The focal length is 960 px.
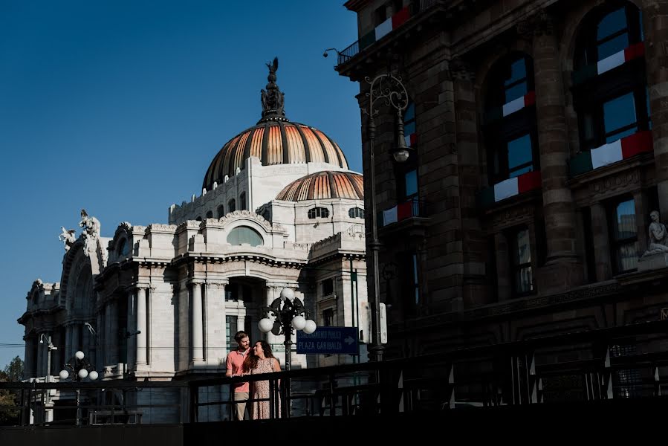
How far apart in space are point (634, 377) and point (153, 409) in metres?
49.6

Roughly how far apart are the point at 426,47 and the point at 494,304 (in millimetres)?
9670

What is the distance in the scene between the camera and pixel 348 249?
73625 mm

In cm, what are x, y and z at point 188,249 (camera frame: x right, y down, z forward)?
(-1107, 200, 7319)

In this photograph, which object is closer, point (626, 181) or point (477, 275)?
point (626, 181)

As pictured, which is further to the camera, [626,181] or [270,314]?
[270,314]

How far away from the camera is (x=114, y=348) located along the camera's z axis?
78.9m

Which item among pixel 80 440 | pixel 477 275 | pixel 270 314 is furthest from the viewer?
pixel 270 314

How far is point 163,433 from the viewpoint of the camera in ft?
58.3

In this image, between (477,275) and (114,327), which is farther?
(114,327)

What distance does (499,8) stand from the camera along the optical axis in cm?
3131

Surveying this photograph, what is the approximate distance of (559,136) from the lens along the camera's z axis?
2912 centimetres

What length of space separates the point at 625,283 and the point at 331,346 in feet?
27.8

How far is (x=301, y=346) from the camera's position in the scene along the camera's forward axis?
27.5 metres

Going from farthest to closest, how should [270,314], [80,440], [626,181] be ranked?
[270,314] → [626,181] → [80,440]

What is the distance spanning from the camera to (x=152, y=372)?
2825 inches

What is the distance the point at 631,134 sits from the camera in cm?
2711

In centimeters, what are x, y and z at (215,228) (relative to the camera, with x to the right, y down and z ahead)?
(-911, 43, 7425)

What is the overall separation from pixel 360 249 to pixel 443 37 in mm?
41223

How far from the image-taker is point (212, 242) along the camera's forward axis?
73500 millimetres

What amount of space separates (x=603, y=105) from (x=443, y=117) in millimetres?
6032

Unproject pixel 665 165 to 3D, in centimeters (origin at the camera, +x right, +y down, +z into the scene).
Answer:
(875, -152, 2542)

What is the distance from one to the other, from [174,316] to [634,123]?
52598mm
